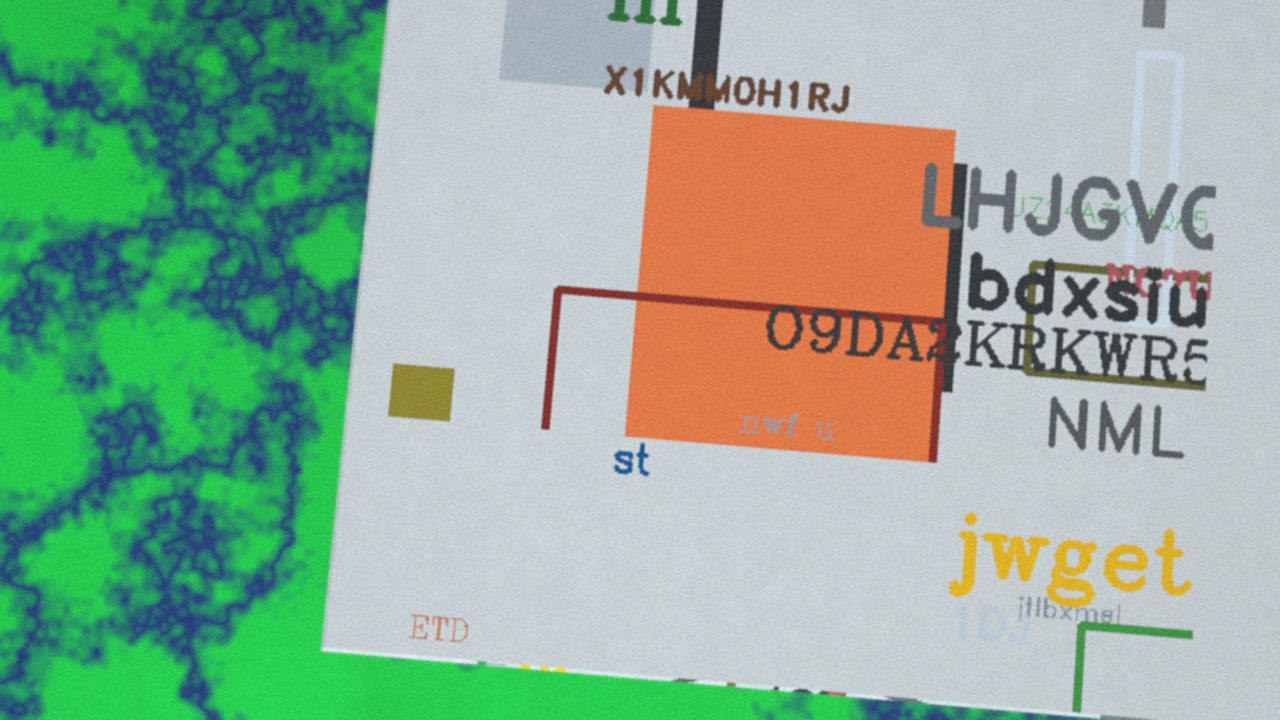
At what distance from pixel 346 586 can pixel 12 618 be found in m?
0.104

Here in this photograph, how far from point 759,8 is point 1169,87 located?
0.084 metres

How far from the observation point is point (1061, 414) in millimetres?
342

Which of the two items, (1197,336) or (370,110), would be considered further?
(370,110)

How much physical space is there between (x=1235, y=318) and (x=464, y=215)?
0.506ft

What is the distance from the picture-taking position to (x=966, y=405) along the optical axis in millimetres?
342

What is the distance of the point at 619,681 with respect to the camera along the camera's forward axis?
39.4 centimetres

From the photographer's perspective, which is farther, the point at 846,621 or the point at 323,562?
the point at 323,562

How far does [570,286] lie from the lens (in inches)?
13.56

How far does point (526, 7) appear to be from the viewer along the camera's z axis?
35.0 centimetres

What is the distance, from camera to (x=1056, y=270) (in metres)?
0.345

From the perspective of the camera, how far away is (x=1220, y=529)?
0.339 m

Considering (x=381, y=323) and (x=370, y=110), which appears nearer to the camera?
(x=381, y=323)

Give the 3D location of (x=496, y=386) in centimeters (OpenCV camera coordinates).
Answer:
(-2.8, 0.5, 34.2)

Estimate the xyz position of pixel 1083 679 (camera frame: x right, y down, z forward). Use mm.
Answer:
(86, 62, 336)

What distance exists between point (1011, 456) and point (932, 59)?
0.266 feet

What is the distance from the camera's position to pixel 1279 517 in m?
0.339

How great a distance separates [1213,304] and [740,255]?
9.4 cm

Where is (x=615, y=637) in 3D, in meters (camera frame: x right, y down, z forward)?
(-0.005, 0.054, 0.337)

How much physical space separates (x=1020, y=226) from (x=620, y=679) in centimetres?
13.6

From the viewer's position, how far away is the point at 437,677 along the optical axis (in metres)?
0.394
